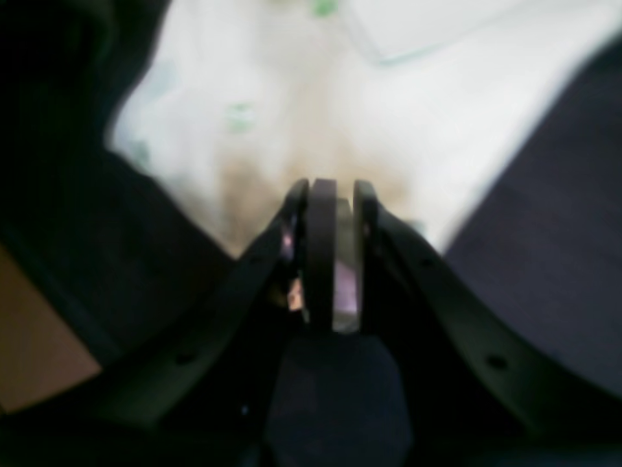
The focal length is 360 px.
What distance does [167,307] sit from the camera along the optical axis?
0.25 meters

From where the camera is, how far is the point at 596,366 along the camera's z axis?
150mm

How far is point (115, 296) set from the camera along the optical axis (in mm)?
272

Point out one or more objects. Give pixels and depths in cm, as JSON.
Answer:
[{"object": "blurred T-shirt", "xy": [377, 97], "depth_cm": 16.6}]

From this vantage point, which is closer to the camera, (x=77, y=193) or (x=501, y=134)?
(x=501, y=134)

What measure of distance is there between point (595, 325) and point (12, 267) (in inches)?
16.35

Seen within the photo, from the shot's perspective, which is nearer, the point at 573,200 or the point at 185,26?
the point at 573,200

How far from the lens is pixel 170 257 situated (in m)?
0.25

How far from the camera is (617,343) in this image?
5.76 inches

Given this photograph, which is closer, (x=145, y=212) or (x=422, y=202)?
(x=422, y=202)

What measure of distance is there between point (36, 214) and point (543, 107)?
1.175 ft

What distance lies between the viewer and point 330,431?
20.6cm

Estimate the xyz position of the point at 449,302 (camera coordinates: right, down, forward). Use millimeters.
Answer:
(27, 13, 67)

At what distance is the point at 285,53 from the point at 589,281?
0.594 feet

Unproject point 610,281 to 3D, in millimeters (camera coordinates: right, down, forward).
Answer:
(133, 21, 146)

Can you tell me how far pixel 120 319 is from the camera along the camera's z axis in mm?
271

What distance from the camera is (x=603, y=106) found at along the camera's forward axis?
0.14 m

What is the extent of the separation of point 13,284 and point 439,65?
0.37 m
